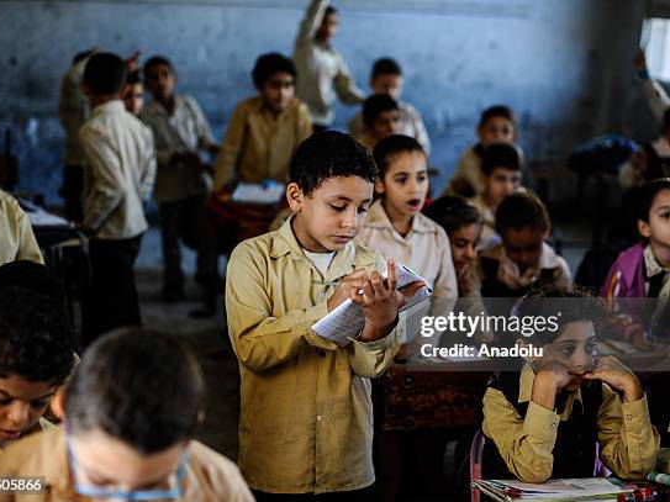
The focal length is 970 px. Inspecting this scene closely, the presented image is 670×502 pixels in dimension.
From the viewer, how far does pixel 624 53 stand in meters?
8.87

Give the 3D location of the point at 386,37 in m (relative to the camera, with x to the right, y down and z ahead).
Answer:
(0.45, -1.85, 8.38)

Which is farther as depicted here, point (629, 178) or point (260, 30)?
point (260, 30)

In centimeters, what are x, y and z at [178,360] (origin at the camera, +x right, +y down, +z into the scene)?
(-20, 14, 125)

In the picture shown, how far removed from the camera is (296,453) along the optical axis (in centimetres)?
221

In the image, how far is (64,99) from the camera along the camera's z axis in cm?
625

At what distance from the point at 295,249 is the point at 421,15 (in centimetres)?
658

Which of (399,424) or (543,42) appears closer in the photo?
(399,424)

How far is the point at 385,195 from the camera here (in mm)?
3341

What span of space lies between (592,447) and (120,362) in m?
1.50

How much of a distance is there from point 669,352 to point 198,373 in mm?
2032

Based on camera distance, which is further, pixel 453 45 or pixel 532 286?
pixel 453 45

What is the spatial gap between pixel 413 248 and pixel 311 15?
13.2 ft

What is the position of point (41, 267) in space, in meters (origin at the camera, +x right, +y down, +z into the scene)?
(-0.78, 0.04, 2.56)

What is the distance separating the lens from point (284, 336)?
6.92 feet

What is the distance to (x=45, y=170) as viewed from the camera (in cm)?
793

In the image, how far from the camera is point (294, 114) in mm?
5344

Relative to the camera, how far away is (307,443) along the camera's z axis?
7.26ft

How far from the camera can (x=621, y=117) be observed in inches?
355

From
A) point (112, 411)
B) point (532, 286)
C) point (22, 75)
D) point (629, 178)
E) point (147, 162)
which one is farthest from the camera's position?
point (22, 75)

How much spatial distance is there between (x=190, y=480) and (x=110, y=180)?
3302 mm

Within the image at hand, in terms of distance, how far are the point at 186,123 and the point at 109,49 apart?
2.04 m

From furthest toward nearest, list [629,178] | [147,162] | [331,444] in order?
1. [629,178]
2. [147,162]
3. [331,444]
